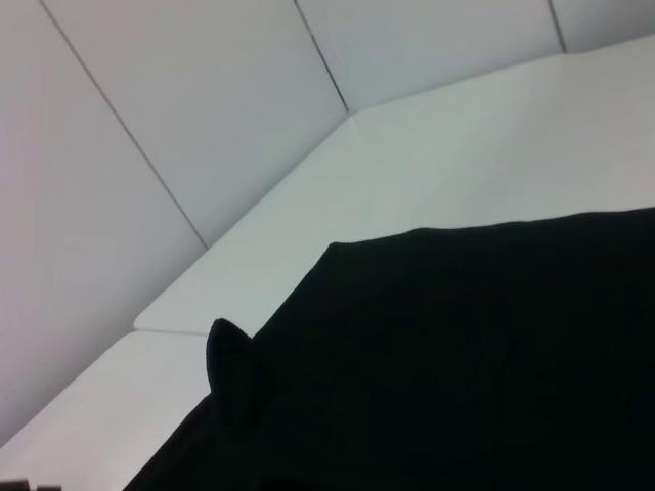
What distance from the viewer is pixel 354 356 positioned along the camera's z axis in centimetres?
51.1

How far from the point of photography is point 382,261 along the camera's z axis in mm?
617

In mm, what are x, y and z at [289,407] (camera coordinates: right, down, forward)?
(-35, 128, 495)

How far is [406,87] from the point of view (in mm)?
1027

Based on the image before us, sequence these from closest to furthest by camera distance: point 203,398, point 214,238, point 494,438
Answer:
1. point 494,438
2. point 203,398
3. point 214,238

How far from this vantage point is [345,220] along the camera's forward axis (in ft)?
2.472

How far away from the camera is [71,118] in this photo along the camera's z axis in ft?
2.613

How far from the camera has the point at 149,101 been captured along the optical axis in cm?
86.7

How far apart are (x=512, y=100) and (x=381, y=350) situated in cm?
45.8

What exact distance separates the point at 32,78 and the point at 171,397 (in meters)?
0.439

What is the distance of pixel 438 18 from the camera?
917 mm

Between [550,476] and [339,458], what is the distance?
0.143 meters

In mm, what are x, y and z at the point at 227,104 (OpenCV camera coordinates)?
(-162, -218, 951)

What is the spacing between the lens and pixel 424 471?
1.251 ft

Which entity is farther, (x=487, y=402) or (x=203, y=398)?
(x=203, y=398)

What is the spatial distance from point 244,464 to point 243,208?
1.872ft

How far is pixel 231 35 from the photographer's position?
948mm

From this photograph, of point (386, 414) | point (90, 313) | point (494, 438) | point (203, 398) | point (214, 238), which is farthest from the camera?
point (214, 238)

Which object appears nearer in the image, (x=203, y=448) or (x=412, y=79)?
(x=203, y=448)

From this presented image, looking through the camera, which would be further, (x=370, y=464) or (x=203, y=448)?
(x=203, y=448)

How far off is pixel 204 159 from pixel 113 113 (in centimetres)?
14.7

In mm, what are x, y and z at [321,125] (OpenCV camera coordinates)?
(-20, -213, 1084)

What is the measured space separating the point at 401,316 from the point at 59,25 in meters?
0.582
